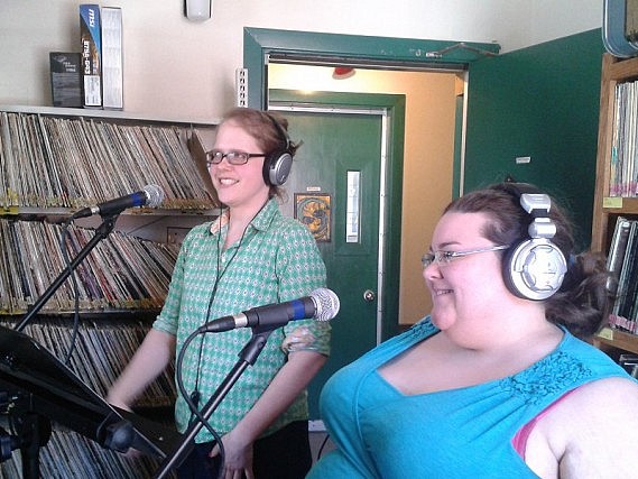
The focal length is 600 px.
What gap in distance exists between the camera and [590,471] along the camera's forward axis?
0.84 metres

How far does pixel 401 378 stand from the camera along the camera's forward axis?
3.79 ft

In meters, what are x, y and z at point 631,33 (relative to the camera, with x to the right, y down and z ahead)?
(0.77, -0.51, 1.51)

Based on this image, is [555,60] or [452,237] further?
[555,60]

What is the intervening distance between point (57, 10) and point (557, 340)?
214 centimetres

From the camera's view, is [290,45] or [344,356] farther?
[344,356]

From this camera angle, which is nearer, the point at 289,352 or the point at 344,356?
the point at 289,352

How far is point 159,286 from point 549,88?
5.37ft

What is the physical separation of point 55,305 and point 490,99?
1942mm

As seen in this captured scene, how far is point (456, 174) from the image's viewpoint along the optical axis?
116 inches

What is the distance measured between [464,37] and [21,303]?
213 centimetres

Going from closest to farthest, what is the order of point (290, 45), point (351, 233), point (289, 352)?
point (289, 352), point (290, 45), point (351, 233)

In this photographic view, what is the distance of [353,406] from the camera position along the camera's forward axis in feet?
3.76

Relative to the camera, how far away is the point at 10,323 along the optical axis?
2.08 meters

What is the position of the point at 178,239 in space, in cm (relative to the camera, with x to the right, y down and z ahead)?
(-55, 0, 235)

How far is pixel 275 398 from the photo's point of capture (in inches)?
53.9

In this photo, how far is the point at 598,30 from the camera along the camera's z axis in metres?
2.06

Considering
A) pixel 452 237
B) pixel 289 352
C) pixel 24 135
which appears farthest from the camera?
pixel 24 135

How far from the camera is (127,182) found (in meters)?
2.14

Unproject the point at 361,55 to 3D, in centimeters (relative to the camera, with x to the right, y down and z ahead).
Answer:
(18, -80, 262)

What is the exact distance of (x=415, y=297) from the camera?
3.77 meters

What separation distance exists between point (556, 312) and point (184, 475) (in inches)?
38.5

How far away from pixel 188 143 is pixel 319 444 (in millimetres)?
2041
